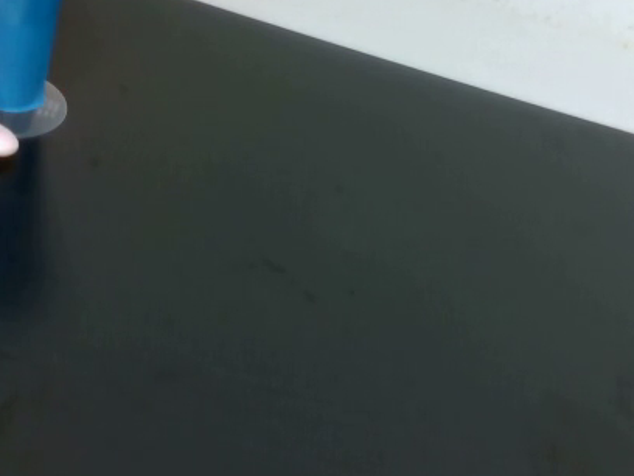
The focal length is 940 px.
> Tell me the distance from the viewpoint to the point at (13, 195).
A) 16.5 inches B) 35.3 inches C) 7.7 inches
A
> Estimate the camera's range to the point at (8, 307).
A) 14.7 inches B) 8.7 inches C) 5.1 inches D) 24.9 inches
A
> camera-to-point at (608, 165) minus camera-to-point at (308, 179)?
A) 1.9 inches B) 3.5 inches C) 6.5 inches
B
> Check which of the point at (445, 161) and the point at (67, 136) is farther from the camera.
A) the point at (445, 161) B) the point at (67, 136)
A
